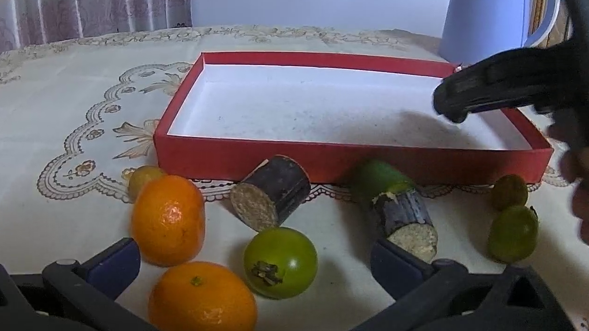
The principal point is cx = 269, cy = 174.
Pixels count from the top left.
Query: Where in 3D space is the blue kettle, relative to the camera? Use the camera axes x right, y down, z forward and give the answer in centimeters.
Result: (35.9, -20.9, 42.5)
